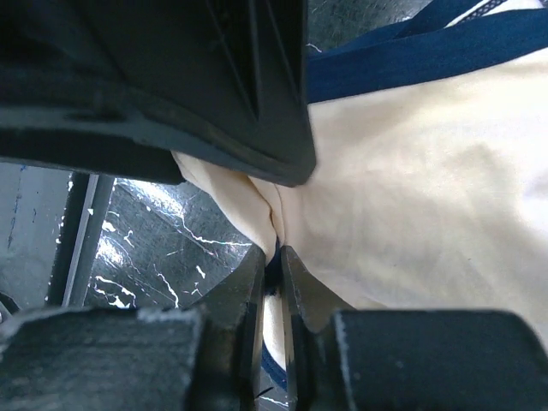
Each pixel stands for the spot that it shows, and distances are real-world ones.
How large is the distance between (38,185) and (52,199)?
0.066ft

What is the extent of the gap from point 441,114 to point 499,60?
2.5 centimetres

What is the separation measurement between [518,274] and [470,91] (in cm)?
6.9

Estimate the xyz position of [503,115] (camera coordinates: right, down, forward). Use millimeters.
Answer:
(80, -33, 117)

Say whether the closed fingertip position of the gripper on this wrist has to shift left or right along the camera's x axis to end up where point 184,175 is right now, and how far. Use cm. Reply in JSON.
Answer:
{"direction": "left", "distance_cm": 4.0}

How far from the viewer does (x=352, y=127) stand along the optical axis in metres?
0.14

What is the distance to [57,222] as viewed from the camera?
0.860 ft

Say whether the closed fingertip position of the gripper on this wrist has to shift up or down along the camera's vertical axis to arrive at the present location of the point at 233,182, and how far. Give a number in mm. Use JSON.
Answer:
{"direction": "up", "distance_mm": 31}

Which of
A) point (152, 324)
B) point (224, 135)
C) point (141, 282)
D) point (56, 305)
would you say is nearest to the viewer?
point (152, 324)

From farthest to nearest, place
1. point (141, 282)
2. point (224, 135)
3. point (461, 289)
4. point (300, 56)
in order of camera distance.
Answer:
1. point (141, 282)
2. point (461, 289)
3. point (300, 56)
4. point (224, 135)

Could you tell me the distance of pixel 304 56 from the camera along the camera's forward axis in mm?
87

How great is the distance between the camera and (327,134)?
0.14 m

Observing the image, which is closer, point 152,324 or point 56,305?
point 152,324

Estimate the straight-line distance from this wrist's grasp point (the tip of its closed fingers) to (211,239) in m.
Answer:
0.06

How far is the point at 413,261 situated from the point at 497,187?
41 mm

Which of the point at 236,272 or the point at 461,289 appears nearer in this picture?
the point at 236,272

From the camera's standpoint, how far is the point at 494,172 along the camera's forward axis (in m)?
0.12

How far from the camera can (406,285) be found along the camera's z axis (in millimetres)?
138

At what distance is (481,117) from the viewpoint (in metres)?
0.12

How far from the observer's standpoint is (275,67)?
8.0 cm

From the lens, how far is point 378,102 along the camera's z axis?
0.440 feet

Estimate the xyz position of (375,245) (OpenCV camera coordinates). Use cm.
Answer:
(4.1, 1.5, 13.9)

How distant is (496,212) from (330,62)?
87 millimetres

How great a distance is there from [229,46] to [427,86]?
0.09 m

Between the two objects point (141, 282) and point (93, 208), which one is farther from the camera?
point (93, 208)

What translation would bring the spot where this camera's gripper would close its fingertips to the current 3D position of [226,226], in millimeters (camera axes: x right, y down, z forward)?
(-26, -10, 35)

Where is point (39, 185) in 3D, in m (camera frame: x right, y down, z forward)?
(-0.191, -0.019, 0.267)
